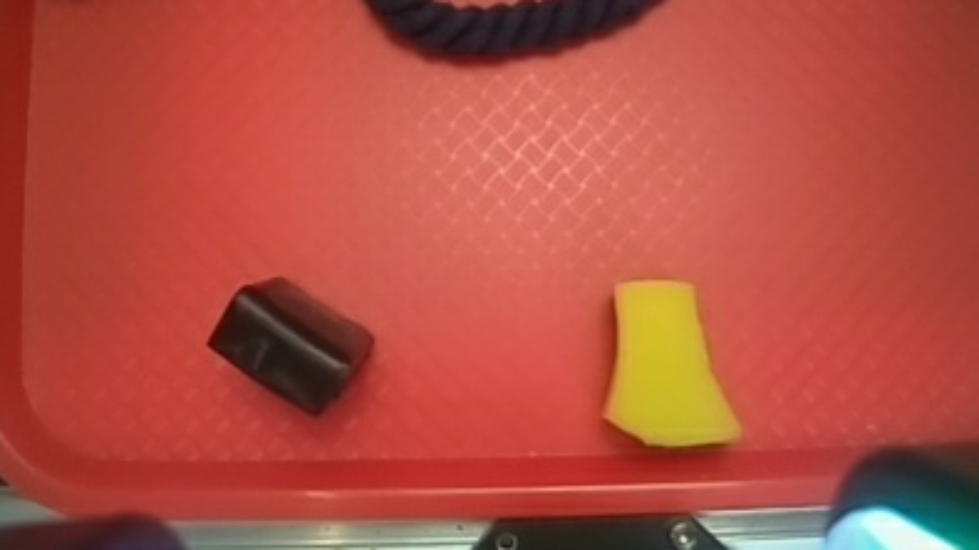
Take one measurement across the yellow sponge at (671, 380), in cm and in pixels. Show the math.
Actual size ≈ 5.7 cm
Opposite edges: (671, 281), (671, 447)
Apparent size = 447 - 281 = 166 px
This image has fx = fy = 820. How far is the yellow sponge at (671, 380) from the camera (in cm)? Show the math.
Distance from the camera = focal length * actual size / apparent size = 820 * 5.7 / 166 = 28.2 cm
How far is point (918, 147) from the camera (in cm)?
30.2
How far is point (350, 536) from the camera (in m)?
0.287
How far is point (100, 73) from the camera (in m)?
0.300
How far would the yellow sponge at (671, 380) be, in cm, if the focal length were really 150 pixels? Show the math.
Distance from the camera = focal length * actual size / apparent size = 150 * 5.7 / 166 = 5.2 cm
